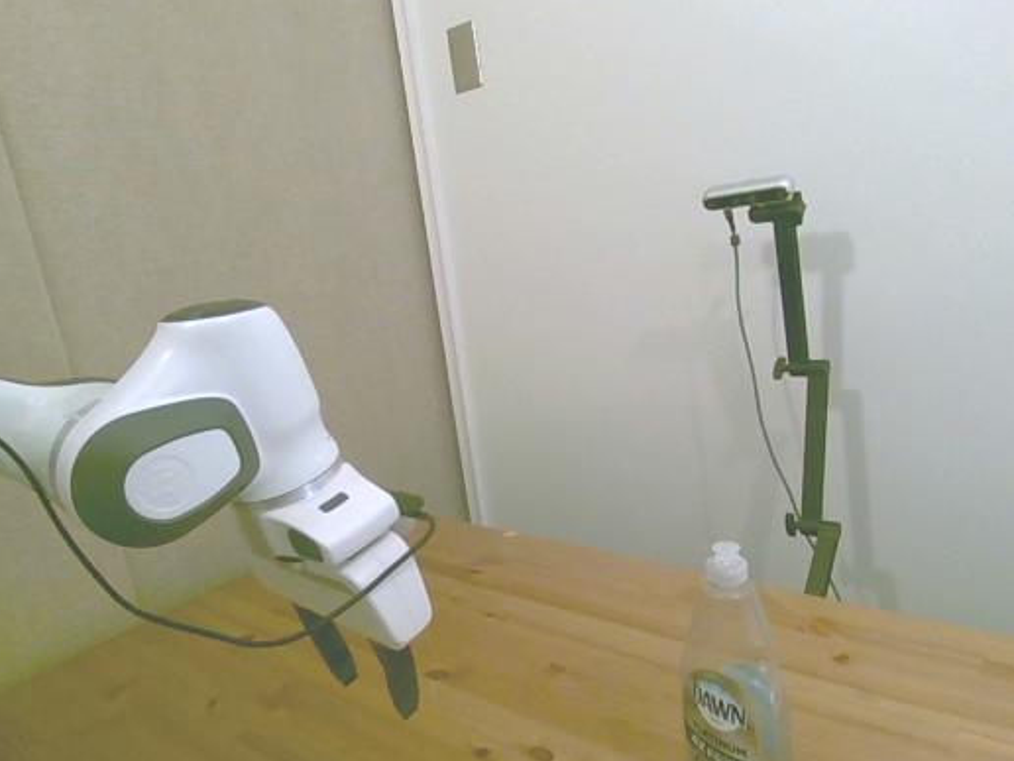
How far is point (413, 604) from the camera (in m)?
0.531
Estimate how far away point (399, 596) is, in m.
0.523
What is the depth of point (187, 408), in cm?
46.4
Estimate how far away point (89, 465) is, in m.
0.438
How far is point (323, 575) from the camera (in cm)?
56.9
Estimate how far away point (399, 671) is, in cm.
58.4
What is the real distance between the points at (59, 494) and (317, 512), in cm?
15.4
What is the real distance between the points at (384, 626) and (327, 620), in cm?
14.5
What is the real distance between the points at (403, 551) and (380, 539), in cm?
1.8
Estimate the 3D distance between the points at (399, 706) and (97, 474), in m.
0.293
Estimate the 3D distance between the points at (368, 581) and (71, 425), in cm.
20.5
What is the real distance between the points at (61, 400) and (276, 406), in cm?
14.7
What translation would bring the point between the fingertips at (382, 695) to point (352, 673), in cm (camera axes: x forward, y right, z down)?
2.6, -3.0, -1.0
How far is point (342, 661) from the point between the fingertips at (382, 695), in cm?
4.6
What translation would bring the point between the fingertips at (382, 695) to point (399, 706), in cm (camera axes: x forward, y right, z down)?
-4.6, 2.1, -0.7
